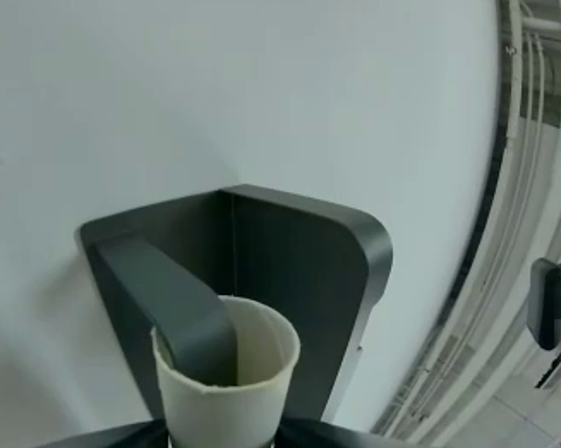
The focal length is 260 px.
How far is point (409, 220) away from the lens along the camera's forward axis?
470mm

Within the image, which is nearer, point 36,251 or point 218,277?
point 36,251

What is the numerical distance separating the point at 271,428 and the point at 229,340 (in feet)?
0.113

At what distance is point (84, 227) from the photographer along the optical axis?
0.361ft

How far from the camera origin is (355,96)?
0.251 metres

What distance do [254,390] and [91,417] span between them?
0.185 m

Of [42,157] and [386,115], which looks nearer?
[42,157]

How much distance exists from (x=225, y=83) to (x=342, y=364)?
0.172 metres

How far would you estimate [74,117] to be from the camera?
99 mm

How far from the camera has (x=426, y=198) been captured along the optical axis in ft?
1.691

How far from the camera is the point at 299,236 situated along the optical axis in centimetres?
13.2

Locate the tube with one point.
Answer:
(225, 392)

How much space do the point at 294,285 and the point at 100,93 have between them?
137mm

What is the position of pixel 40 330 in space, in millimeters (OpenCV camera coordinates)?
(-134, 52, 97)

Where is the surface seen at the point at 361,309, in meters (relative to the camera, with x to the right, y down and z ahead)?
(0.038, 0.037, 0.113)

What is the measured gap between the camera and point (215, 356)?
0.262 feet

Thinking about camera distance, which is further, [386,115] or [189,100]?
[386,115]

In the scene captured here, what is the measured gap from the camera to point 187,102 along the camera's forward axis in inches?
5.48
